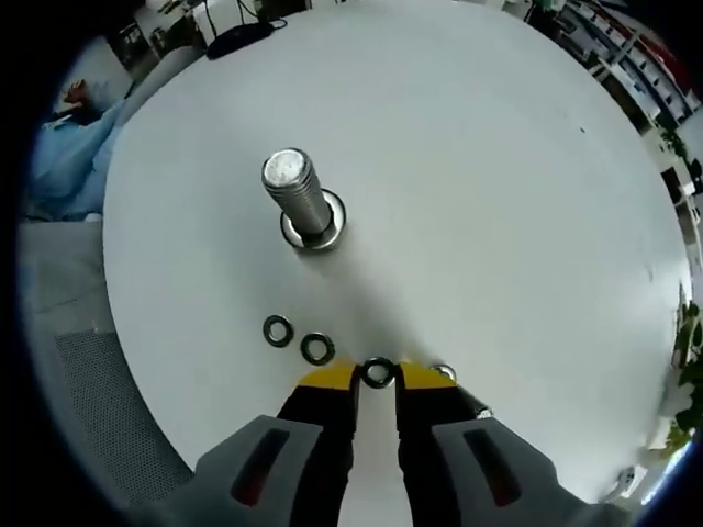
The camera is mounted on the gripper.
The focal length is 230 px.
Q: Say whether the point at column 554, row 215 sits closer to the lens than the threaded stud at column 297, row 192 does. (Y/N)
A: N.
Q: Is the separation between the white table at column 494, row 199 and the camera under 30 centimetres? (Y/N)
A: Y.
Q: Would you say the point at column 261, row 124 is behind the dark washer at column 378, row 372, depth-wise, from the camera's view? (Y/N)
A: Y.
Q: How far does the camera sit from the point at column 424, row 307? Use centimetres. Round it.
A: The point at column 424, row 307 sits about 13 centimetres away.
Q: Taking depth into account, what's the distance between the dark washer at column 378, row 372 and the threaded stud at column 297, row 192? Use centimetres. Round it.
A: Somewhere around 10 centimetres.
